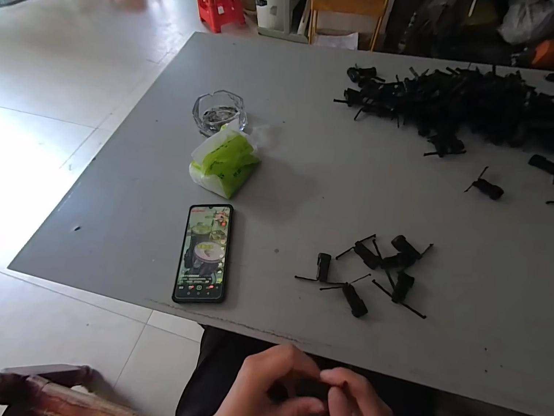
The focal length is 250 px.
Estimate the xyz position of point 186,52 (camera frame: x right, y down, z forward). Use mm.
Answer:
(-261, -446, 717)

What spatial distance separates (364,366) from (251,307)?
0.578ft

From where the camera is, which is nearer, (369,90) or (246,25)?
(369,90)

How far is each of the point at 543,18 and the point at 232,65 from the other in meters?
1.713

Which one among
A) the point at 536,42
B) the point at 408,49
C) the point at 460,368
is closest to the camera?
the point at 460,368

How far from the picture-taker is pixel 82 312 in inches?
39.49

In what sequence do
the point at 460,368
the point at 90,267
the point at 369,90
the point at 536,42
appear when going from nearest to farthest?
the point at 460,368
the point at 90,267
the point at 369,90
the point at 536,42

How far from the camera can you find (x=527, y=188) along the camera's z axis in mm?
481

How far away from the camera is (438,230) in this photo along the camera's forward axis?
45.3 centimetres

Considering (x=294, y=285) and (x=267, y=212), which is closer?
(x=294, y=285)

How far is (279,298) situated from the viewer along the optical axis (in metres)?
0.389

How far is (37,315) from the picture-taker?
97.4 cm

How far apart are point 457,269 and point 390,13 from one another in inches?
70.88

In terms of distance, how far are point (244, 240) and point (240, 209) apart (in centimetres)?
6.1

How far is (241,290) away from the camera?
397mm

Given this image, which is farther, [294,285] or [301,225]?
[301,225]

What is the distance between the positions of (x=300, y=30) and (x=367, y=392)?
2133 millimetres

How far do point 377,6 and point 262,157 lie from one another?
1.594 meters

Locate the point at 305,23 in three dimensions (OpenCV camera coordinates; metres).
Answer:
(0.199, -1.268, 1.717)

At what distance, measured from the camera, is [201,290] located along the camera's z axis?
0.387 meters

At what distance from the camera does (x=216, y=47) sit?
2.467 ft

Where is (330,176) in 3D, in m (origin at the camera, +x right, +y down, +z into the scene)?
(0.105, -0.061, 0.489)

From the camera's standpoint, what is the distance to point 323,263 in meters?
0.405
